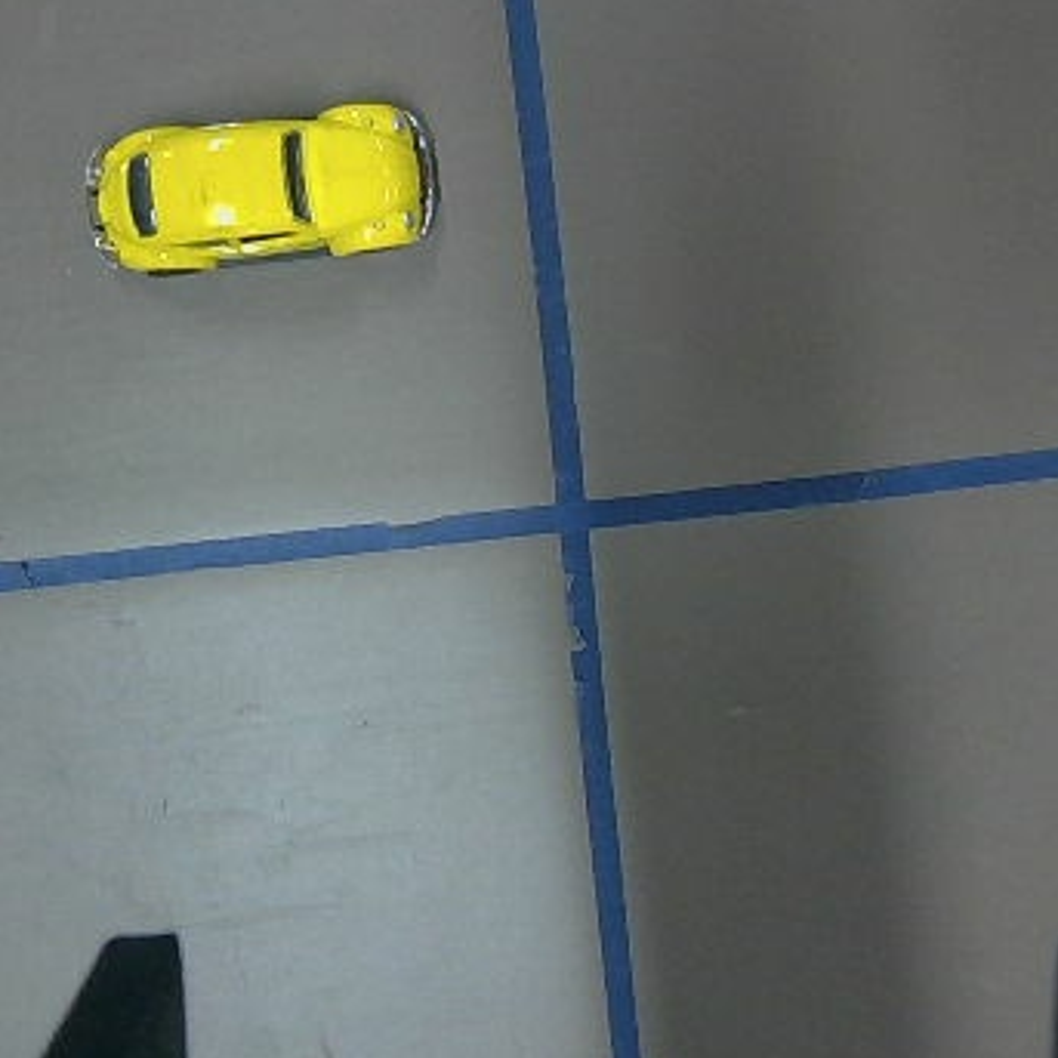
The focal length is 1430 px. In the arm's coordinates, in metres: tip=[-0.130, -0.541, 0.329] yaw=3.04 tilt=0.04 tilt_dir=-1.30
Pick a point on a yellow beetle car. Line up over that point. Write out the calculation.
Yellow beetle car: at (192, 198)
Spot straight below the gripper: (550, 558)
Gap right in the image ≈ -0.114 m
Gap up in the image ≈ 0.121 m
Image right, in the arm's axes = (cos(yaw), sin(yaw)) = (cos(3.04), sin(3.04)) = (-0.995, 0.101)
Image up, in the arm's axes = (-sin(yaw), cos(yaw)) = (-0.101, -0.995)
Move = gap right * image right + gap up * image up = -0.114 * (-0.995, 0.101) + 0.121 * (-0.101, -0.995) = (0.101, -0.132) m
Goal = tip + move = (-0.130, -0.541) + (0.101, -0.132) = (-0.029, -0.673) m
Distance to move = sqrt(0.101^2 + (-0.132)^2) = 0.166 m
Already lined up (within 0.02 m)? 0.166 >= 0.02, so no
